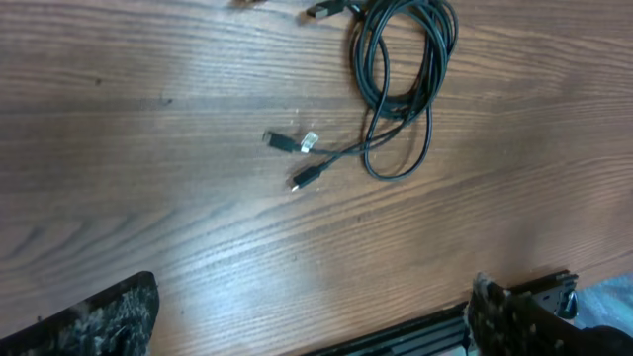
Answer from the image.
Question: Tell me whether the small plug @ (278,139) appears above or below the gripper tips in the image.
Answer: In the image, the small plug @ (278,139) is above the gripper tips.

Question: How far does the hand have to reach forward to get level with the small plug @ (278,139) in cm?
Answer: Along the tool axis, the small plug @ (278,139) sits beyond the tool tip by 19.6 centimeters.

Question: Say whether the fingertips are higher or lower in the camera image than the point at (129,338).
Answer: In the camera image, the fingertips appear higher than the point at (129,338).

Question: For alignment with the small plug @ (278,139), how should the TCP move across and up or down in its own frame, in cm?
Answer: The alignment correction needed for the small plug @ (278,139) in the gripper's own frame is 3.4 centimeters to the left and 2.1 centimeters down.

